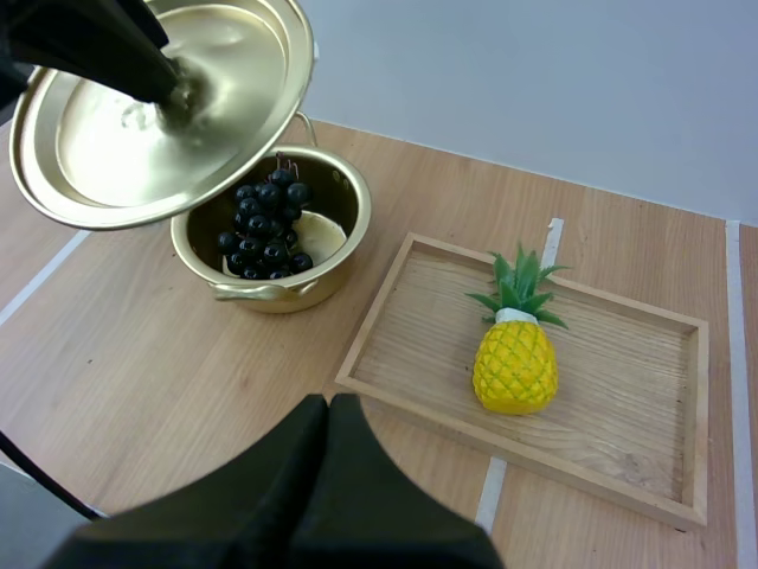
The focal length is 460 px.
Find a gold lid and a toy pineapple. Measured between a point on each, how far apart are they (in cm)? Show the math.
Gold lid: at (103, 160), depth: about 23.7 cm
Toy pineapple: at (514, 368), depth: about 30.3 cm
Offset across the image: about 26.1 cm
Depth offset = 30.3 - 23.7 = 6.6 cm
Total distance = sqrt(offset across the image^2 + depth offset^2) = sqrt(26.1^2 + 6.6^2) = 26.9 cm
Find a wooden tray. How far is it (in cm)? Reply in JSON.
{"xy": [620, 435], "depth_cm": 33.3}
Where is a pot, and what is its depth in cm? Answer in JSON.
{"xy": [333, 225], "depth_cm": 44.6}
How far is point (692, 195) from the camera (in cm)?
45.0
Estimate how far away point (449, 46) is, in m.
0.423
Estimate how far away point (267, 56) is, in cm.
23.5
